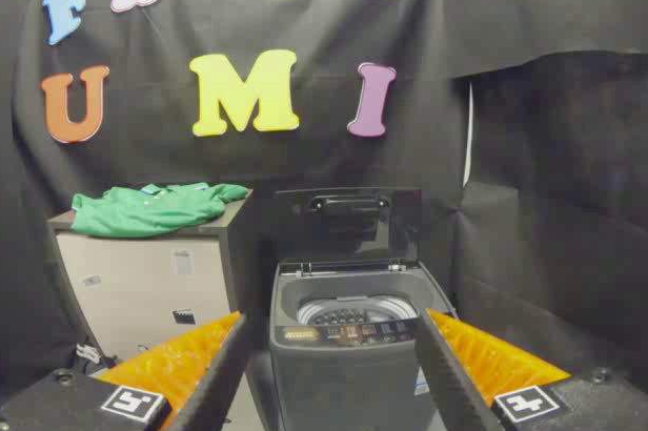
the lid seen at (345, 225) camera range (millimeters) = 828
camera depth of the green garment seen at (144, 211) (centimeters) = 55
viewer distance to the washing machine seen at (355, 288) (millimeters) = 813
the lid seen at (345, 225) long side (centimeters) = 37
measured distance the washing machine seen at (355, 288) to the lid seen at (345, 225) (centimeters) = 19
